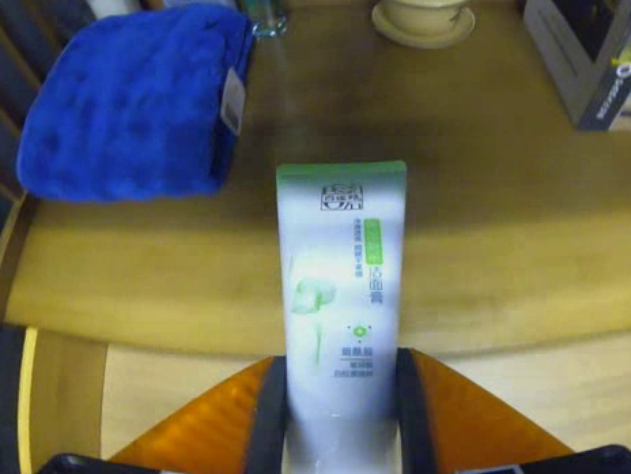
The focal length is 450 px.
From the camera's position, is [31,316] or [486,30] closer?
[31,316]

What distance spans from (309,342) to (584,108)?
297 mm

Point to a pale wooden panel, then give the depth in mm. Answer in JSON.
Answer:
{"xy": [575, 387], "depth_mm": 333}

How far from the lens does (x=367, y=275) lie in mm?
129

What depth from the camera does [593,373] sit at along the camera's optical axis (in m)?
0.335

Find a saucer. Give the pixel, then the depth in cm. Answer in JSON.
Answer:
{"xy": [410, 40], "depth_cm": 35.2}

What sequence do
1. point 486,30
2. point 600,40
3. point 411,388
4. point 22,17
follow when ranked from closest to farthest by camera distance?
point 411,388 < point 600,40 < point 22,17 < point 486,30

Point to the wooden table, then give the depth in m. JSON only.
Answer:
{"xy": [548, 224], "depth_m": 0.273}

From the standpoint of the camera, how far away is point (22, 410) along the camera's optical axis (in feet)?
0.898

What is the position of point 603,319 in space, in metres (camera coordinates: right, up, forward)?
(0.179, -0.066, 0.236)

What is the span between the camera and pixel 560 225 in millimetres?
271

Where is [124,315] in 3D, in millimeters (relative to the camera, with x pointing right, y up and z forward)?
(-131, -65, 285)

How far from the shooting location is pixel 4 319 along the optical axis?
0.951 ft

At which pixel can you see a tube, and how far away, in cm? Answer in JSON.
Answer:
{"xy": [340, 319], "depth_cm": 12.9}

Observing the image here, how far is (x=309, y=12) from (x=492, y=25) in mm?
195

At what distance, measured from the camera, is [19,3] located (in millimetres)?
264

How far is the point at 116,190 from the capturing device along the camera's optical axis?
0.297m

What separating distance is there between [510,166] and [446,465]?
27.1cm

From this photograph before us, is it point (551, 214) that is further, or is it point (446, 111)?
point (446, 111)

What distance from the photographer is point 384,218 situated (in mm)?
128

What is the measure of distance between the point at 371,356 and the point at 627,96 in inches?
11.67
